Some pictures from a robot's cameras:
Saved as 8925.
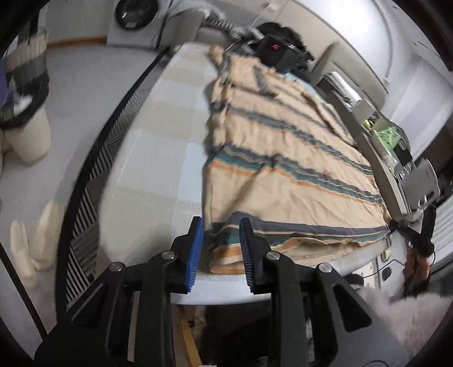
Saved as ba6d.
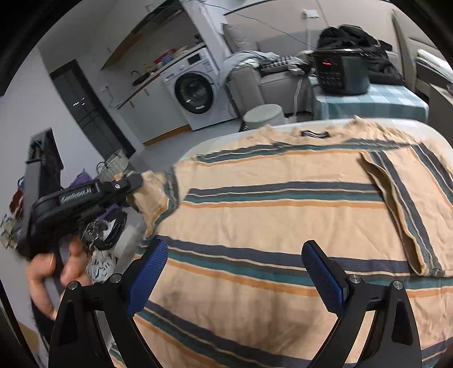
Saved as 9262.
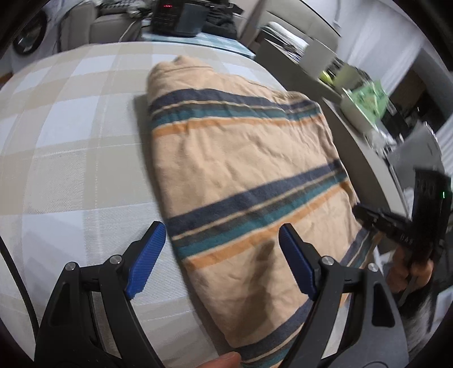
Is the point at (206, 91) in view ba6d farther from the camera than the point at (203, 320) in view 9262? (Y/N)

Y

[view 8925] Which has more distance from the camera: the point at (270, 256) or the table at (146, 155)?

the table at (146, 155)

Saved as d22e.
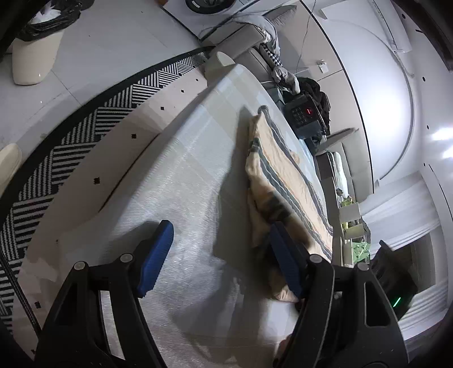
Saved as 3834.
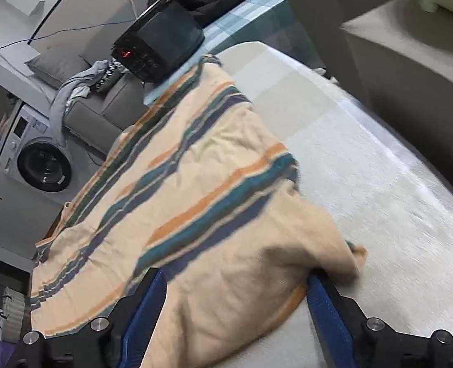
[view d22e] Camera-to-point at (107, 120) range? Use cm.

~57.8 centimeters

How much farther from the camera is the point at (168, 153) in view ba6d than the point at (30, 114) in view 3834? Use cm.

56.8 centimeters

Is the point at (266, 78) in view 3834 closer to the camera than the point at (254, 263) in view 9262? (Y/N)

N

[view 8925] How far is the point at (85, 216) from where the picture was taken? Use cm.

~53.5 centimeters

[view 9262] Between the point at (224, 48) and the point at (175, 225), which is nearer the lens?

the point at (175, 225)

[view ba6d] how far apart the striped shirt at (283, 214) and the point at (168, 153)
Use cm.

~210.9 centimeters

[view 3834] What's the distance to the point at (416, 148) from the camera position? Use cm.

~13.0 centimeters

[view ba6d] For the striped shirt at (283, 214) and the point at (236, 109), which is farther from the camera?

the point at (236, 109)

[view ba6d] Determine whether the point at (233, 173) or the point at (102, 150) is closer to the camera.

the point at (233, 173)

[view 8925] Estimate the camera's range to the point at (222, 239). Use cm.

~15.1 centimeters

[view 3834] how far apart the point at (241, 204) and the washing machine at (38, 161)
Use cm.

~221.6 centimeters

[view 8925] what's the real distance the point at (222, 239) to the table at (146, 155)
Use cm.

~12.5 centimeters

